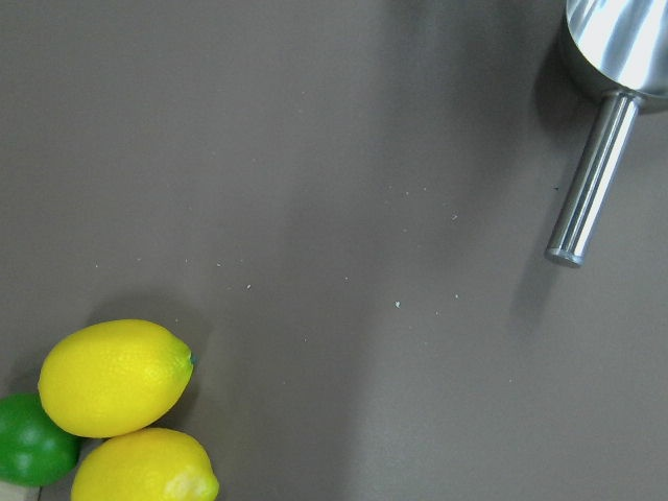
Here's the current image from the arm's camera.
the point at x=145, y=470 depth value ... 26 cm
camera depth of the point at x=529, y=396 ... 30 cm
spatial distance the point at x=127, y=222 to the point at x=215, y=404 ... 14 cm
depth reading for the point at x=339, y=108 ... 32 cm
